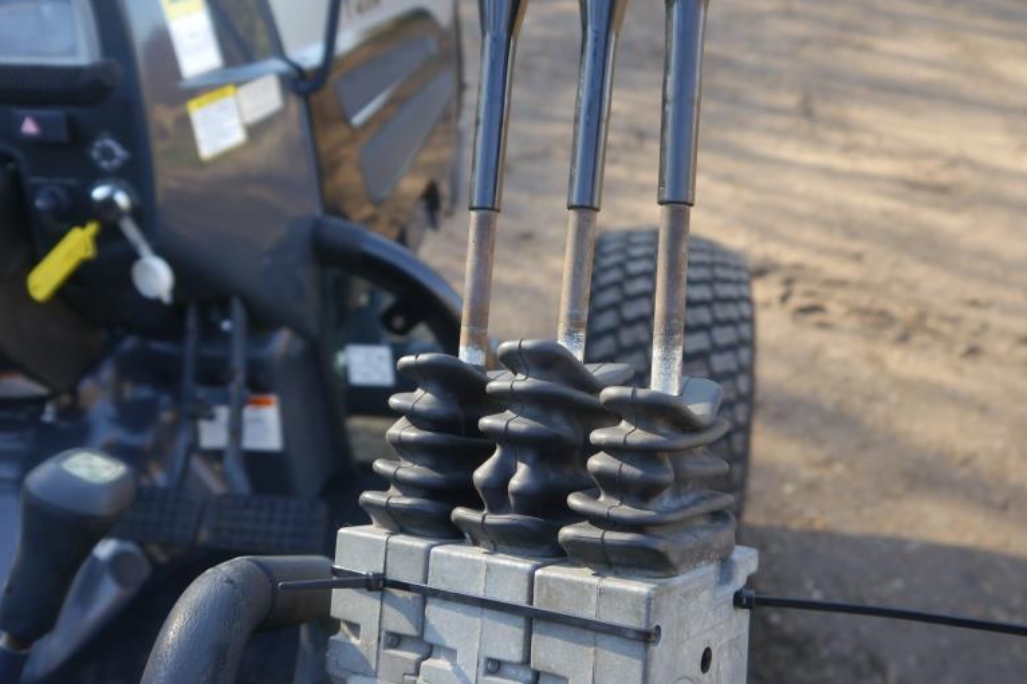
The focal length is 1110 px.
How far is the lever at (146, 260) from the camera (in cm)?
92.0
